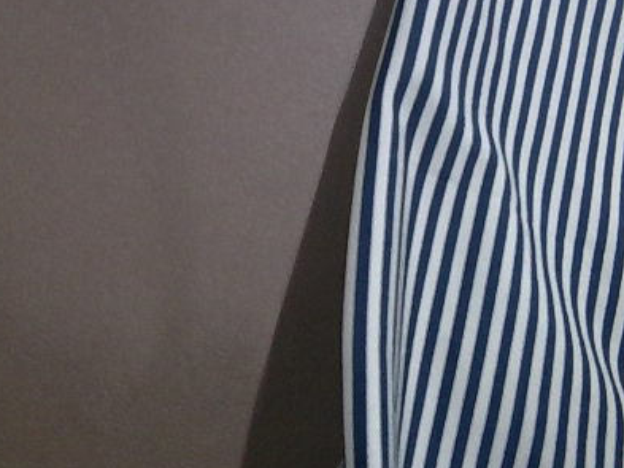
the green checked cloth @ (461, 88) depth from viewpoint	Not in the image.
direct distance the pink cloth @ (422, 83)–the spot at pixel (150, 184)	Not in view.
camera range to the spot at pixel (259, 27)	19.3 cm.
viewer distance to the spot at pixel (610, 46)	22.6 cm.
